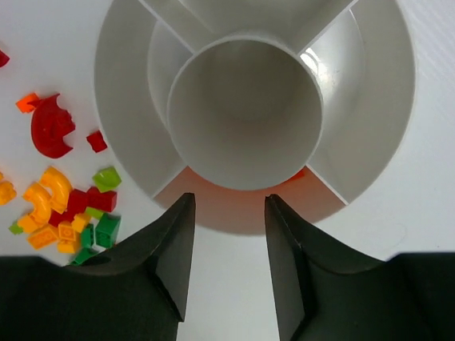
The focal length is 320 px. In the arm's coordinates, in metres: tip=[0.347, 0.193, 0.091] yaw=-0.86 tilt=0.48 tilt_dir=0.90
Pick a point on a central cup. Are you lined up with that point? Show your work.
Central cup: at (245, 116)
Spot straight below the gripper: (243, 128)
Offset right in the image ≈ 0.003 m
Offset up in the image ≈ 0.017 m
Image right, in the arm's axes = (cos(yaw), sin(yaw)) = (cos(-0.86), sin(-0.86)) = (0.652, -0.758)
Image up, in the arm's axes = (-sin(yaw), cos(yaw)) = (0.758, 0.652)
Move = offset right × image right + offset up × image up = 0.003 × (0.652, -0.758) + 0.017 × (0.758, 0.652) = (0.015, 0.009) m
Target = tip + move = (0.347, 0.193) + (0.015, 0.009) = (0.362, 0.202) m
Length of the move = √(0.015² + 0.009²) = 0.017 m
Lined up (within 0.02 m)? 0.017 < 0.02, so yes
